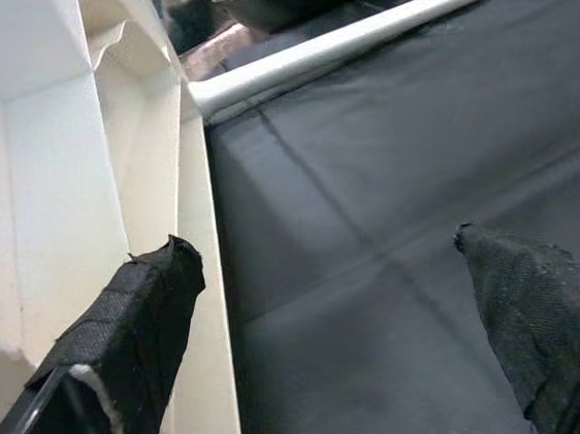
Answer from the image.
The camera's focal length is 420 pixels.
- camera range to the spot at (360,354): 194 mm
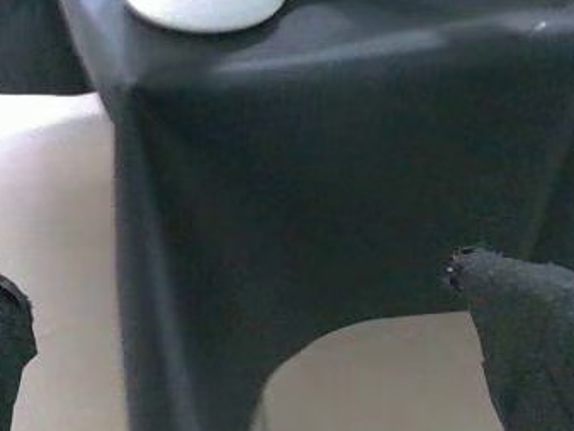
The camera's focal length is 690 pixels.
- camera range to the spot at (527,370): 90 mm
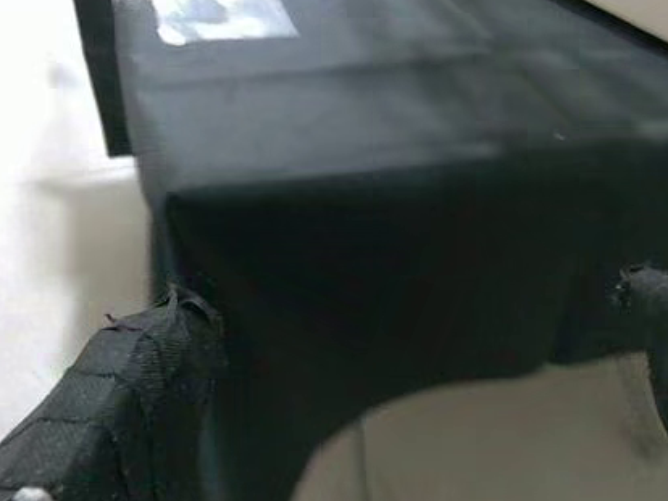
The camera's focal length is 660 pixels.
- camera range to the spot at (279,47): 295 mm
